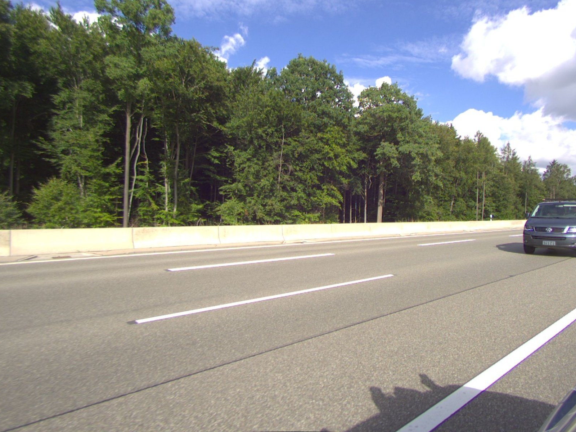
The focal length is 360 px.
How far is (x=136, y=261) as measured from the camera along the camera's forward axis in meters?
10.6

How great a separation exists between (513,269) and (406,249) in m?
5.02

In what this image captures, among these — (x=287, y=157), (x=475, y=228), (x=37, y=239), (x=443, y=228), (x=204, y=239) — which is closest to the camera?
(x=37, y=239)

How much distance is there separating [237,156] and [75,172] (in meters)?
20.5

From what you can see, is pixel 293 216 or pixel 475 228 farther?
pixel 293 216

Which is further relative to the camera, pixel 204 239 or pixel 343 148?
pixel 343 148

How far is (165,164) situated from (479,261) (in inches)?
1716

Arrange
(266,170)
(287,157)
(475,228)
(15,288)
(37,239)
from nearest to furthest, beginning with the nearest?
1. (15,288)
2. (37,239)
3. (475,228)
4. (266,170)
5. (287,157)

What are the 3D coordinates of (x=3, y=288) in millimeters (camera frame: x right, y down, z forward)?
(-5270, 1299, 6770)

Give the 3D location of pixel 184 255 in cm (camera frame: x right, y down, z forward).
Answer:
(-345, 126, 1211)

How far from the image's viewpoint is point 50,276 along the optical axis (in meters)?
8.01

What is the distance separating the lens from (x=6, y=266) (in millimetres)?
9459

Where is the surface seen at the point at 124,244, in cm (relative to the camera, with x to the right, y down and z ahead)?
(-587, 100, 1297)

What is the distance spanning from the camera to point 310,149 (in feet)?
165

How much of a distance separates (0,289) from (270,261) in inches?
245

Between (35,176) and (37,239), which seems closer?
(37,239)

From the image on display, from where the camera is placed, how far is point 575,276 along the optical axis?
328 inches

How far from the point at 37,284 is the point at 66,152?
44.9 meters

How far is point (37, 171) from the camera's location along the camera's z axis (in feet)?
182

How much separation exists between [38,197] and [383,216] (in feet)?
191

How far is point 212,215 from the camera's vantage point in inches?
2476

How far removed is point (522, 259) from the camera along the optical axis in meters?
11.2

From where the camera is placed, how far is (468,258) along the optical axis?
38.0 ft
